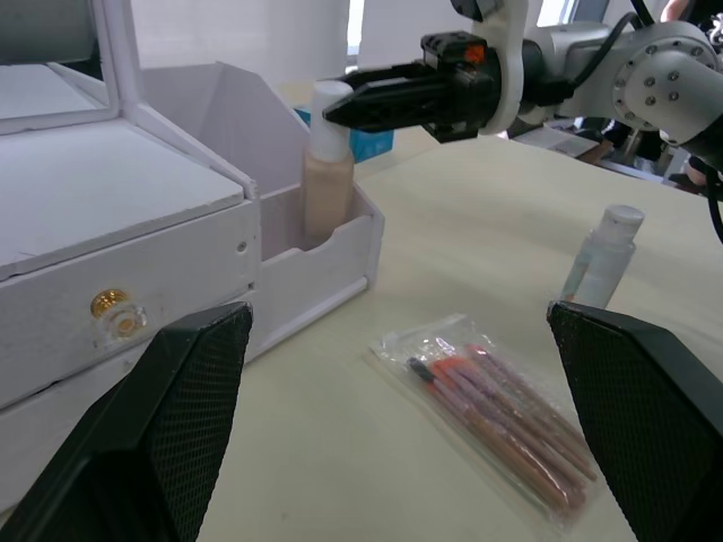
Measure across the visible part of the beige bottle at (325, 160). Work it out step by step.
True size ~ 3.2 cm
Edges: (304, 160), (353, 160)
Size in the image = 353 - 304 = 49 px
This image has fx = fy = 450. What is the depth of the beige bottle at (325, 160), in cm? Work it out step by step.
Distance = focal length * true size / size in the image = 450 * 3.2 / 49 = 29.4 cm
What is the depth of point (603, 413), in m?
0.080
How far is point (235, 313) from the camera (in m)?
0.091
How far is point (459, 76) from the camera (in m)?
0.261
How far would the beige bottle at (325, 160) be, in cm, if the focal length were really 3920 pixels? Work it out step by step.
Distance = focal length * true size / size in the image = 3920 * 3.2 / 49 = 256.0 cm
